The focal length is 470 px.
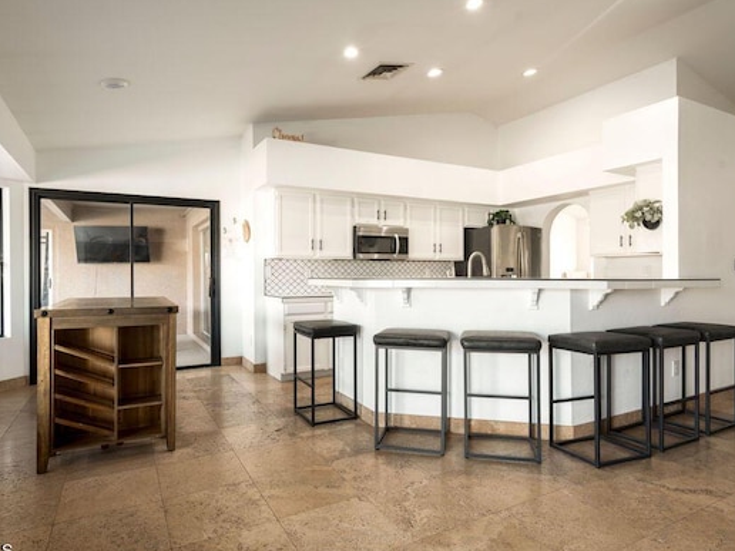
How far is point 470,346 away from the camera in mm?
2892

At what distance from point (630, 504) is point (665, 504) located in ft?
0.58

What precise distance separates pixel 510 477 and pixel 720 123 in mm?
3858

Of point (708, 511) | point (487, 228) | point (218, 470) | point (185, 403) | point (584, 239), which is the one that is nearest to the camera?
point (708, 511)

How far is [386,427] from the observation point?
340 cm

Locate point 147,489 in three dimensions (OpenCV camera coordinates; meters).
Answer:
(-1.20, 1.16, 2.53)

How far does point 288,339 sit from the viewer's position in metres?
4.96

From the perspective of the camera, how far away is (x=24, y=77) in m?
3.20

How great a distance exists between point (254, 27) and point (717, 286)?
4217 millimetres

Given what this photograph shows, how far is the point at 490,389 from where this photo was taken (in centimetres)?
326

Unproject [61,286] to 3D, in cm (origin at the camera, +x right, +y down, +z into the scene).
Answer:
(-335, 13, 508)

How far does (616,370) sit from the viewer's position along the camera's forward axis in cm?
340

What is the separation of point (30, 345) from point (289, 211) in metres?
3.10

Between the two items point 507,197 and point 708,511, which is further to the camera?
point 507,197

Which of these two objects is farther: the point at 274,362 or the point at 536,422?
the point at 274,362

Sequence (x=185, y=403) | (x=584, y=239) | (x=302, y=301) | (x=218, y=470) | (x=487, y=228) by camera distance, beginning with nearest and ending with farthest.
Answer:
(x=218, y=470), (x=185, y=403), (x=302, y=301), (x=487, y=228), (x=584, y=239)

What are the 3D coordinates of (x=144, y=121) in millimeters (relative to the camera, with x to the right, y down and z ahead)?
(-2202, -1518, 4576)

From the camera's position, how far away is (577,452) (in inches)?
118

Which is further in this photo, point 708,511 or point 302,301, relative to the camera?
point 302,301

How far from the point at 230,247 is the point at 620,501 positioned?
4804mm

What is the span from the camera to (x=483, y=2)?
11.1ft

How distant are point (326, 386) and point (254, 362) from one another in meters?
1.15

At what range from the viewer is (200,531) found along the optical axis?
2.11m
